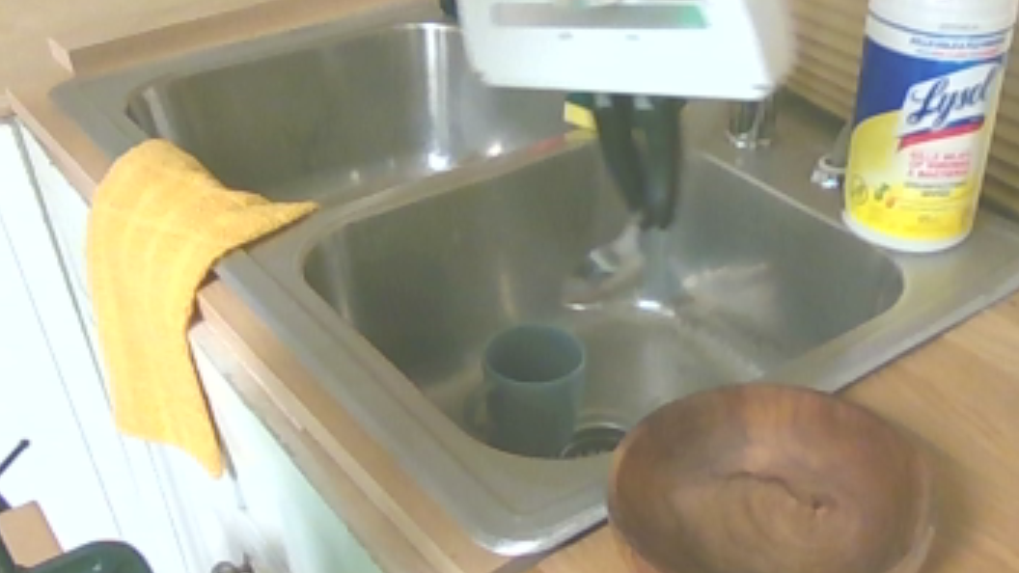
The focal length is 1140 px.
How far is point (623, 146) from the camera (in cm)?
68.8
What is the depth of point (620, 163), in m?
0.698
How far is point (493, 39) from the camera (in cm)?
67.9
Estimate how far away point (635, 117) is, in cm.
67.0
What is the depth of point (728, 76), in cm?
61.0
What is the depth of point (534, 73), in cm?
67.9
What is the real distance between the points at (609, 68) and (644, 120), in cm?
3.8
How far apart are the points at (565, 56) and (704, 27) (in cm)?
9.7
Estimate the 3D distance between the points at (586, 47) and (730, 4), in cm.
10.4
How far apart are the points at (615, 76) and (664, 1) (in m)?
0.059
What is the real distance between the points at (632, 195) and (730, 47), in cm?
13.8
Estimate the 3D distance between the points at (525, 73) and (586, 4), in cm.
6.9
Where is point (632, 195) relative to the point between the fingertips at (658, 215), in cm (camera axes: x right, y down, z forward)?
-1.7, -1.1, -1.5
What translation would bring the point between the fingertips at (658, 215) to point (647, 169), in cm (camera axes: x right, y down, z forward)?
-0.8, -2.4, -3.4
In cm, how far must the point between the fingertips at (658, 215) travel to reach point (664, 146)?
5.5
